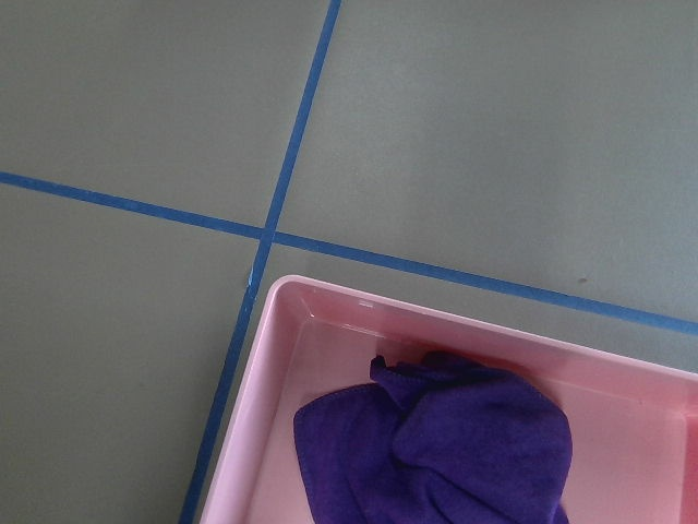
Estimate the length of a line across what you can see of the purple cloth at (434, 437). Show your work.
True size ≈ 19.2 cm
Edge pixels: (295, 437), (569, 437)
Apparent size = 569 - 295 = 274 px
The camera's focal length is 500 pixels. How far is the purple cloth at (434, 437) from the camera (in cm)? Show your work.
Depth = focal length * true size / apparent size = 500 * 19.2 / 274 = 35.0 cm
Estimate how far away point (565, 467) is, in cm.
32.7
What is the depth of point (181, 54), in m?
0.47
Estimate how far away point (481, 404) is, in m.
0.35
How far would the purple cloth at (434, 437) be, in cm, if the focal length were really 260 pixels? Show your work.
Depth = focal length * true size / apparent size = 260 * 19.2 / 274 = 18.2 cm
